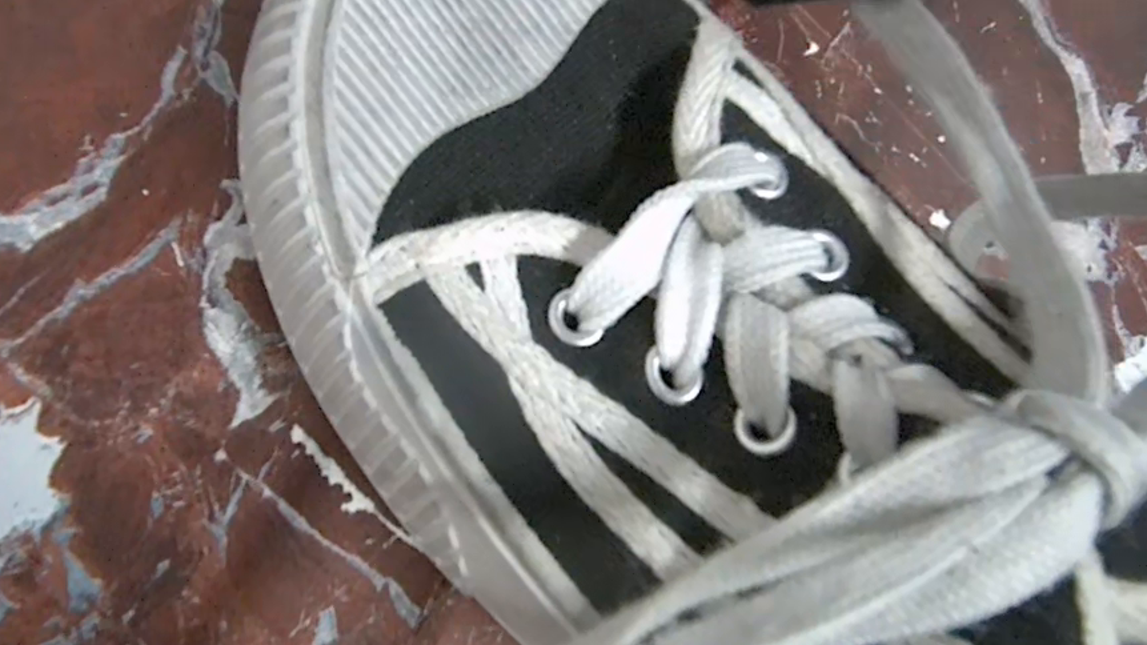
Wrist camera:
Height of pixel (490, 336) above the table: 4.0 cm
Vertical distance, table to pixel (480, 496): 3.4 cm
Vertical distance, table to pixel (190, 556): 0.0 cm
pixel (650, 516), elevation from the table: 4.6 cm
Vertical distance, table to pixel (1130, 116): 0.0 cm
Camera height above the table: 16.2 cm
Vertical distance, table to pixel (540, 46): 3.8 cm
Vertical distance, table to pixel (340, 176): 3.7 cm
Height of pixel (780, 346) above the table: 5.3 cm
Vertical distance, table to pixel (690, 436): 4.7 cm
